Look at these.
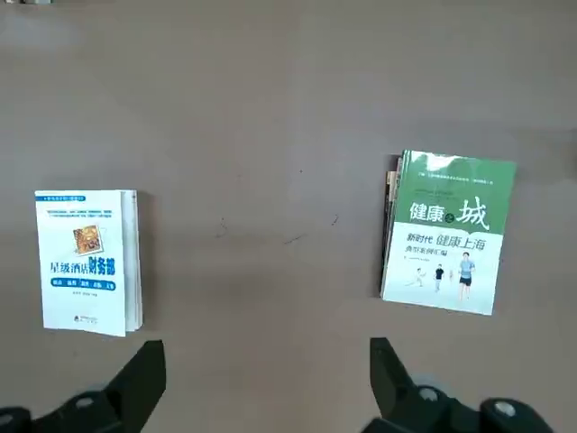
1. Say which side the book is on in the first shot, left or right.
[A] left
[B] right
[A] left
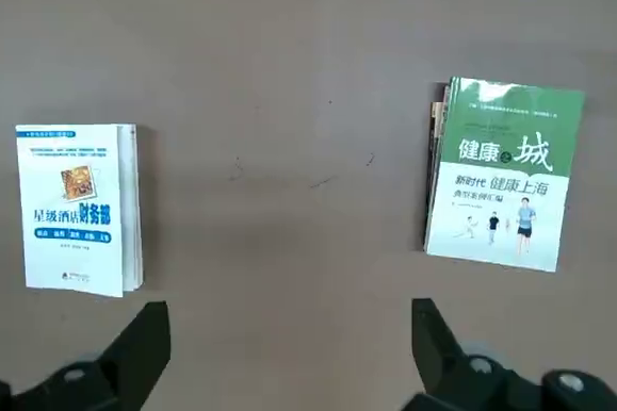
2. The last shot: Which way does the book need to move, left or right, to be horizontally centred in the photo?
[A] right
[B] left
[A] right
